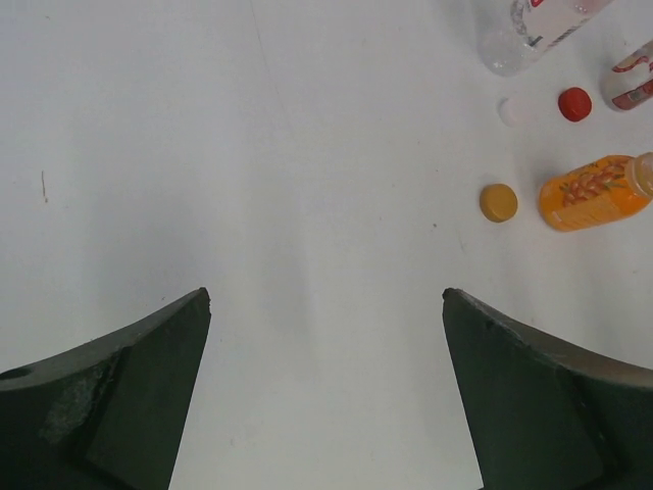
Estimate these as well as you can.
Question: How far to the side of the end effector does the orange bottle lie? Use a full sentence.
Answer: The sideways correction needed to align the end effector with the orange bottle is 261 millimetres right.

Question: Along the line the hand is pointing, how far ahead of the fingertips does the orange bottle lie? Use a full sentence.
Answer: The remaining forward travel before the fingers are even with the orange bottle is 193 millimetres.

